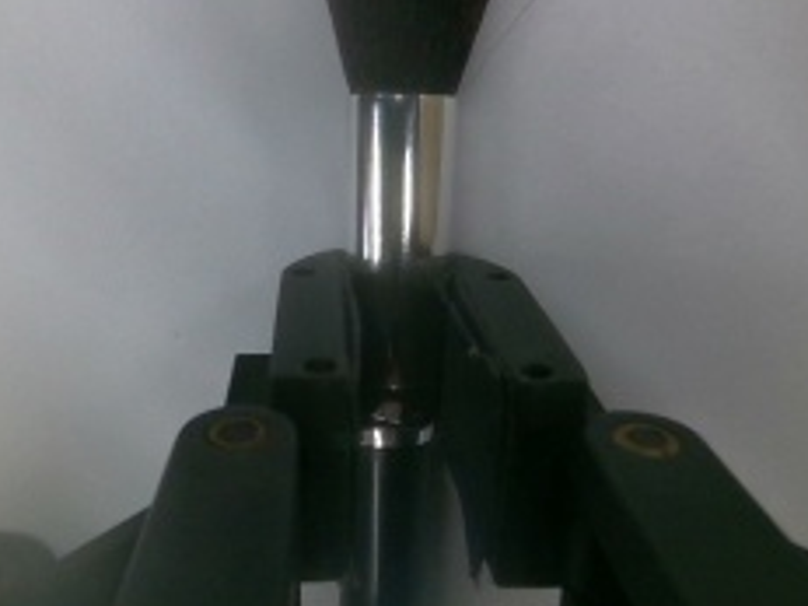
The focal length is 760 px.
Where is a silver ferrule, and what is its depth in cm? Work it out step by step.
Location: (404, 120)
Opposite edges: (404, 96), (404, 264)
Size in the image = 264 − 96 = 168 px
True size ≈ 1.8 cm
Depth = focal length × true size / size in the image = 760 × 1.8 / 168 = 8.1 cm
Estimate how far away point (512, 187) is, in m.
0.103
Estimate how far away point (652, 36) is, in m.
0.097
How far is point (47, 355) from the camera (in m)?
0.121
